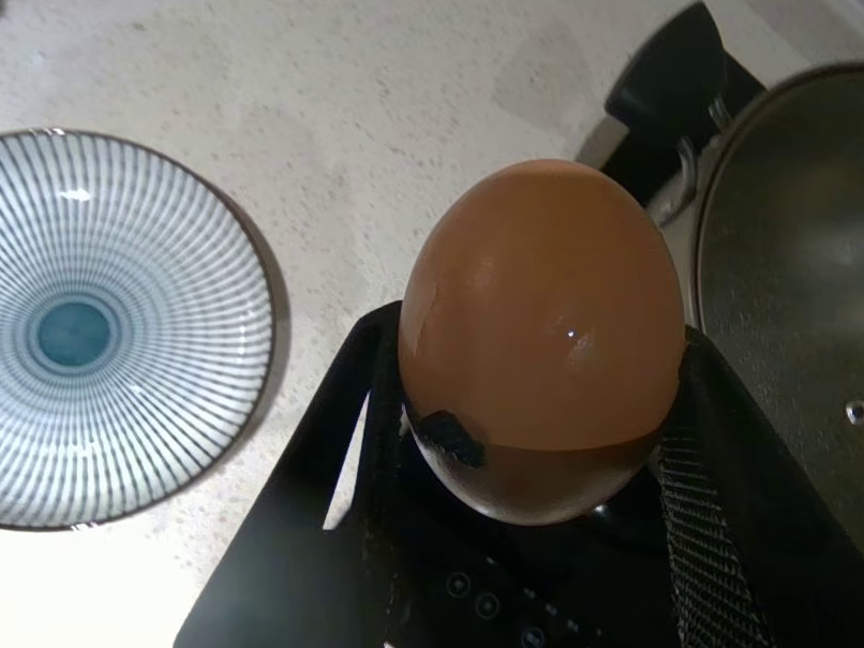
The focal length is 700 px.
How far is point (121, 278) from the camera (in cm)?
31.7
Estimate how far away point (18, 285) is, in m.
0.309
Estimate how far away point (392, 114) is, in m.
0.374
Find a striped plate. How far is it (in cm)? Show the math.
Pixel: (43, 327)
Endpoints: (20, 132), (66, 526)
Size in pixels = sqrt((66 - 20)^2 + (526 - 132)^2) = 397 px
True size: about 17.1 cm
Depth = focal length * true size / size in pixels = 700 * 17.1 / 397 = 30.2 cm
